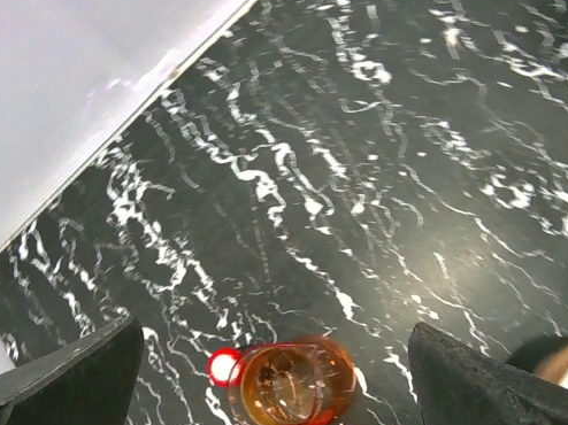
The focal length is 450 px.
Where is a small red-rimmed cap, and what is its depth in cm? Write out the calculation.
Pixel: (221, 364)
Endpoints: (225, 348), (225, 386)
Size in pixels = 386 − 348 = 38 px
True size ≈ 3.4 cm
Distance = focal length × true size / size in pixels = 450 × 3.4 / 38 = 40.3 cm
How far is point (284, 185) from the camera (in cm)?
49.8
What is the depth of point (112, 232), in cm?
56.2
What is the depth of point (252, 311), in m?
0.487
